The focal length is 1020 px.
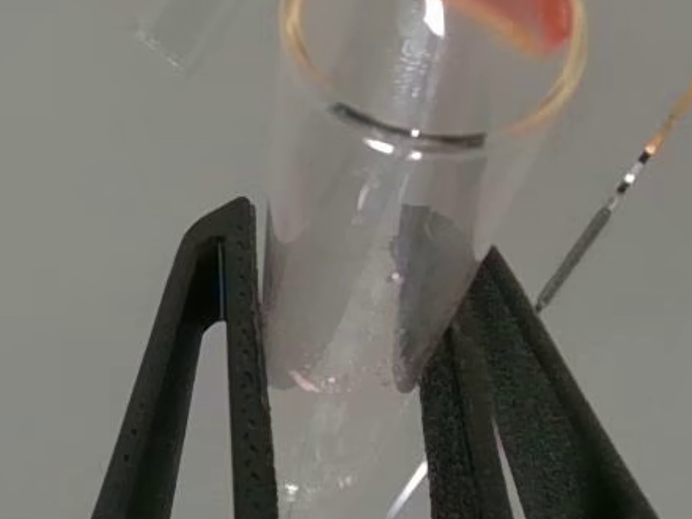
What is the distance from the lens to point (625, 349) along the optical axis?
16.64 inches

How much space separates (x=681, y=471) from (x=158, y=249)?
9.39 inches

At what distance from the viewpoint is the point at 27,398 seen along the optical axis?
0.462 m

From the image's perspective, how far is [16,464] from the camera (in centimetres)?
46.4

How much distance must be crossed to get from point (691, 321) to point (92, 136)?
26.8cm

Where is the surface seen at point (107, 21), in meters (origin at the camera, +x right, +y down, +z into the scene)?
(-0.109, -0.108, 0.453)

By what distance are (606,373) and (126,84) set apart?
9.51 inches

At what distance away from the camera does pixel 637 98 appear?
1.383 feet

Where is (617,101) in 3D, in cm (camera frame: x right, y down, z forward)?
(10.8, -6.4, 42.3)

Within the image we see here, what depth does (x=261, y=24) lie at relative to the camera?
0.443m

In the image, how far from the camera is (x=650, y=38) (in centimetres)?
42.1

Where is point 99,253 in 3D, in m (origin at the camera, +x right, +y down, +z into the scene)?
(-0.113, -0.002, 0.455)

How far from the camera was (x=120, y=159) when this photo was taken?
1.487 feet

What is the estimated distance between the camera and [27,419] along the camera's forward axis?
1.517 ft

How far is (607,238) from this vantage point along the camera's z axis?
424 mm
